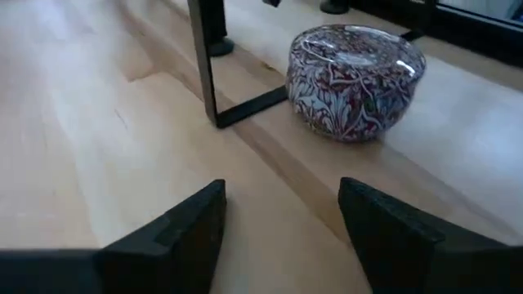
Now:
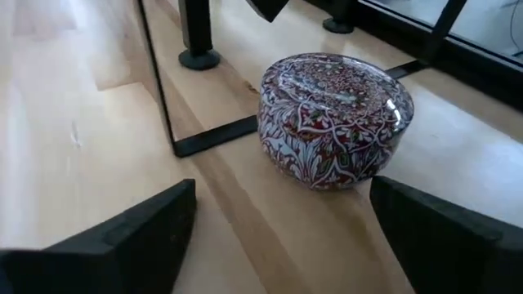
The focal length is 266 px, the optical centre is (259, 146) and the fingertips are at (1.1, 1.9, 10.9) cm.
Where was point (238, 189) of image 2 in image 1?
[277, 147]
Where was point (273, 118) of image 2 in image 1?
[306, 77]
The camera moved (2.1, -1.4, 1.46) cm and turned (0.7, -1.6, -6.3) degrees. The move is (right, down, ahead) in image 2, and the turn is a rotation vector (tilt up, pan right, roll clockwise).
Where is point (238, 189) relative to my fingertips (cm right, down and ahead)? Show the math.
Match in image 1: (277, 147)
Lens distortion: small
Without the rotation = (277, 147) rotated by (-0.7, 1.6, 6.3) degrees = (284, 153)
Shift in x = 284 - 238 = 46 px
Pixels from centre = 284 - 259 = 25 px
Depth = (focal length × move right - pixels from centre × move ahead) / shift = (266 × 2.1 - 25 × 1.46) / 46 = (558.6 - 36.5) / 46 = 522.1 / 46 = 11.3 cm
Right of the camera = (x - centre x) × depth / focal length = (238 - 259) × 11.3 / 266 = -0.9 cm
Down from the camera = (y - centre y) × depth / focal length = (189 - 146) × 11.3 / 266 = 1.8 cm
Offset = (right, down, depth) - fingertips = (-0.9, 1.8, 11.3) - (1.1, 1.9, 10.9) = (-2.0, -0.1, 0.4) cm
Between the fingers? yes
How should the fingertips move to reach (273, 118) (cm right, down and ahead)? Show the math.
Match in image 1: (306, 77)
Lens distortion: small
Without the rotation = (306, 77) rotated by (-0.7, 1.6, 6.3) degrees = (321, 86)
Shift in x = 321 - 273 = 48 px
Pixels from centre = 321 - 259 = 62 px
Depth = (focal length × move right - pixels from centre × move ahead) / shift = (266 × 2.1 - 62 × 1.46) / 48 = (558.6 - 90.52) / 48 = 468.08 / 48 = 9.8 cm
Right of the camera = (x - centre x) × depth / focal length = (273 - 259) × 9.8 / 266 = 0.5 cm
Down from the camera = (y - centre y) × depth / focal length = (118 - 146) × 9.8 / 266 = -1.0 cm
Offset = (right, down, depth) - fingertips = (0.5, -1.0, 9.8) - (1.1, 1.9, 10.9) = (-0.6, -2.9, -1.1) cm
Between the fingers? no
